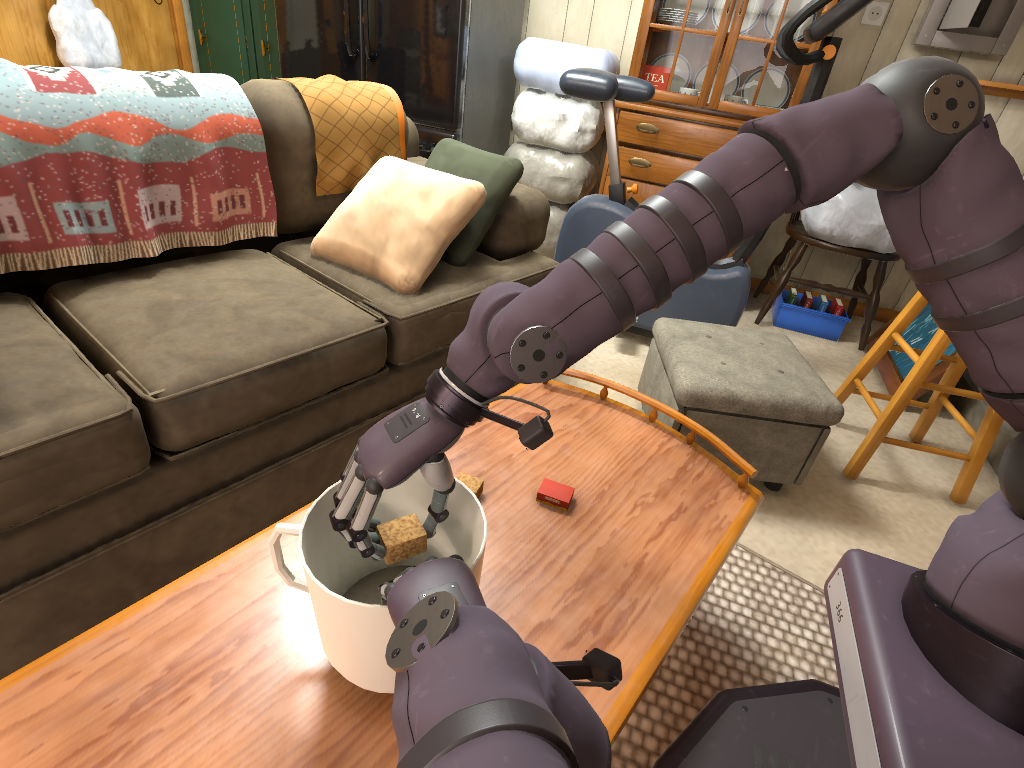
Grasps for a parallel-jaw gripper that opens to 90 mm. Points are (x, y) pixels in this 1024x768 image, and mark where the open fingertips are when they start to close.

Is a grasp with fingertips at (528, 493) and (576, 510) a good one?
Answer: Yes

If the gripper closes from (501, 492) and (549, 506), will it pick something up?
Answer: No

